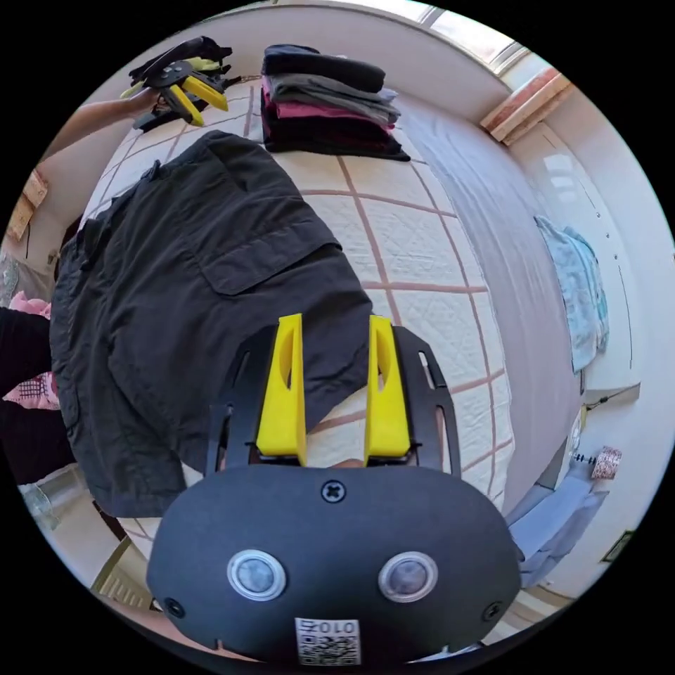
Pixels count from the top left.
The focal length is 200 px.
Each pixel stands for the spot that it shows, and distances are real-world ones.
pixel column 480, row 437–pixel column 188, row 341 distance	24.3 in
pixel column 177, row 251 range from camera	9.1 in
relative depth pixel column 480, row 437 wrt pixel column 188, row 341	5.2 in
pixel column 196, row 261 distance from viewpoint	9.5 in
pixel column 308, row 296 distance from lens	10.9 in
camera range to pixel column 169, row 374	8.5 in
